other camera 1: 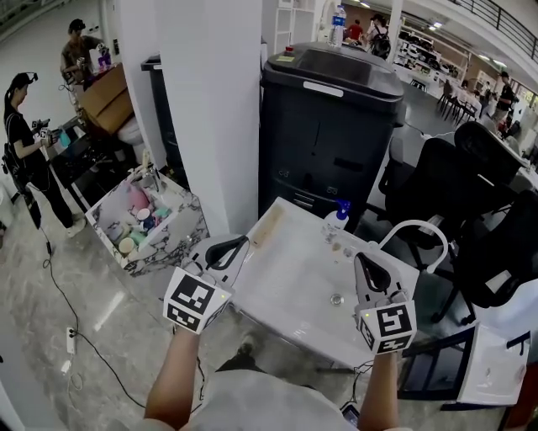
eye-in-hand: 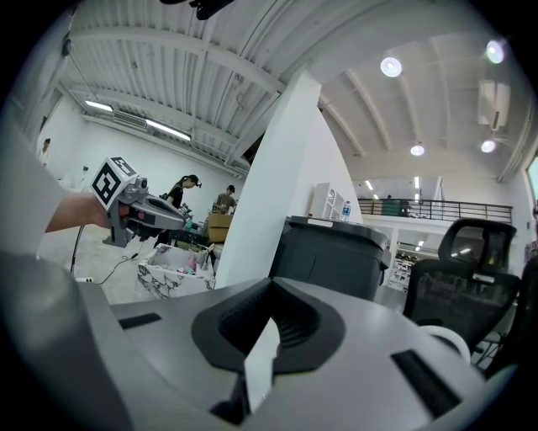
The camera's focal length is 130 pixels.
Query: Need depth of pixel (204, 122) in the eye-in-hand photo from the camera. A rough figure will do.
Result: It's 212 cm away.
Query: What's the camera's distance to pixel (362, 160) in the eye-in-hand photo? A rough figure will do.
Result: Depth: 471 cm.
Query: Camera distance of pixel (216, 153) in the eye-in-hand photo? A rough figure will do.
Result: Roughly 332 cm from the viewpoint.
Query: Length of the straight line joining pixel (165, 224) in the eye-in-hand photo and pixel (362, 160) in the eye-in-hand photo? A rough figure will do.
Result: They're about 668 cm apart.
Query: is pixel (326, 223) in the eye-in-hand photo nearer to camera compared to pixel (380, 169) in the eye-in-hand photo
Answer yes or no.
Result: Yes.
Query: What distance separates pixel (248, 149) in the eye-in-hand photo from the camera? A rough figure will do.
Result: 255 cm, roughly.
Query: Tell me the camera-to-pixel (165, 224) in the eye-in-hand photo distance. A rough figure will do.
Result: 19 cm or so.
